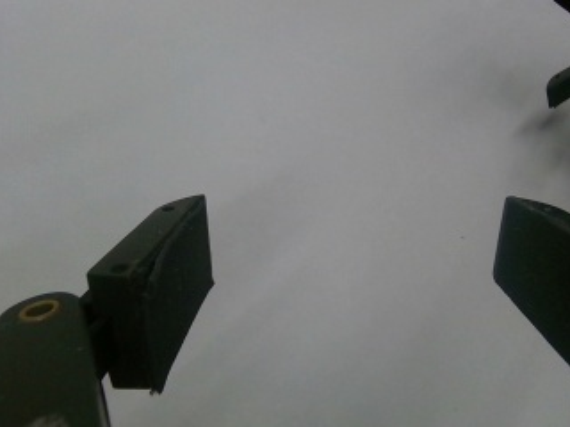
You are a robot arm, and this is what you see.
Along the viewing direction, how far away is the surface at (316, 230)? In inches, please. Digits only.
8.2
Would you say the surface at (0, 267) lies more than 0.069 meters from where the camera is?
Yes.
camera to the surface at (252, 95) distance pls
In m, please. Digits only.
0.239
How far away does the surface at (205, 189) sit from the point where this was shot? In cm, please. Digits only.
20.3
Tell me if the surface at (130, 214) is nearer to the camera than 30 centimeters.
Yes.
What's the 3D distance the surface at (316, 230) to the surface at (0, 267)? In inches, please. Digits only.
5.5
